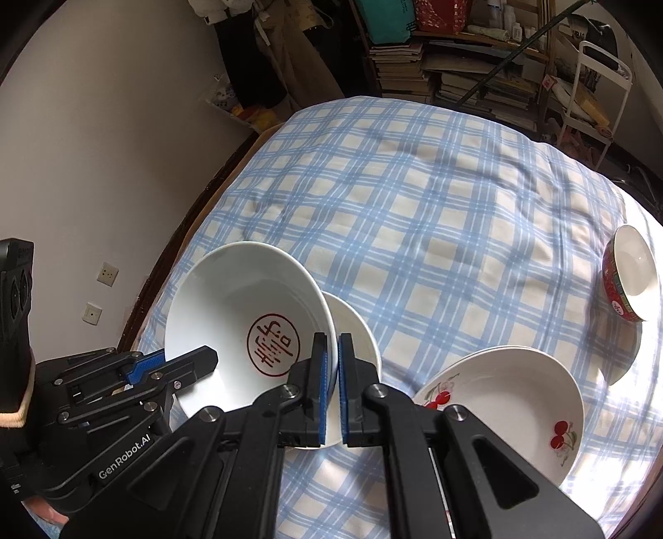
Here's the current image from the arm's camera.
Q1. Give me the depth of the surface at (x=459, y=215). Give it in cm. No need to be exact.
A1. 25

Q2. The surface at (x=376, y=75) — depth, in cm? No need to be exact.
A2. 76

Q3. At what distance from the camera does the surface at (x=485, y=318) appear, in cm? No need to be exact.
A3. 21

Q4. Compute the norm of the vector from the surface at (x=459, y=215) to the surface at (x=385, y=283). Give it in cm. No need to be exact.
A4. 11

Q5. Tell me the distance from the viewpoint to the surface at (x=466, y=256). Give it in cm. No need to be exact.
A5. 23

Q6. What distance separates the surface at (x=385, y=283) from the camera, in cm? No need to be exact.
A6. 25

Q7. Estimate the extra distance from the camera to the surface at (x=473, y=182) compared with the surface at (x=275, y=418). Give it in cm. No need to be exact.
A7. 20

